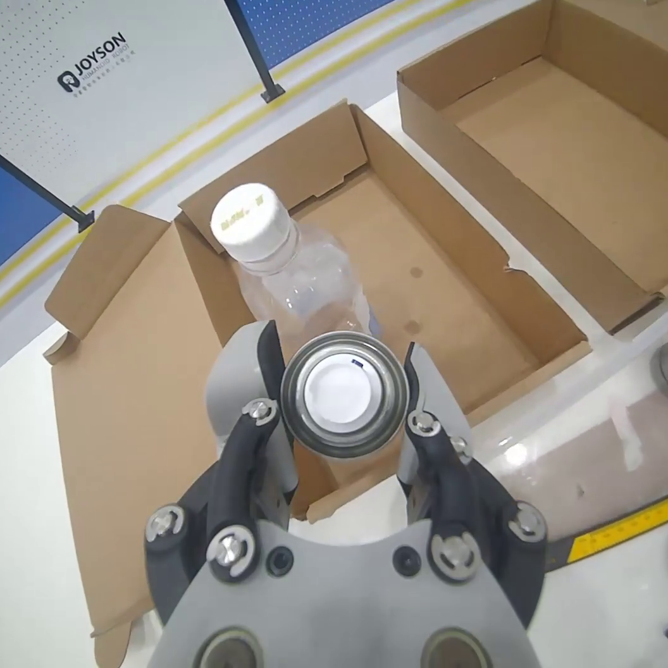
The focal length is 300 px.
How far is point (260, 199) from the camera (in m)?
0.117
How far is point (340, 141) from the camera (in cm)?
31.3
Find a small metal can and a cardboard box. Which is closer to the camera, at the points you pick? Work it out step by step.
Small metal can: at (345, 388), depth ≈ 10.7 cm
Cardboard box: at (600, 126), depth ≈ 29.4 cm
Comparison: 10.7 < 29.4
Answer: small metal can
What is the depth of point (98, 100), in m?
1.503
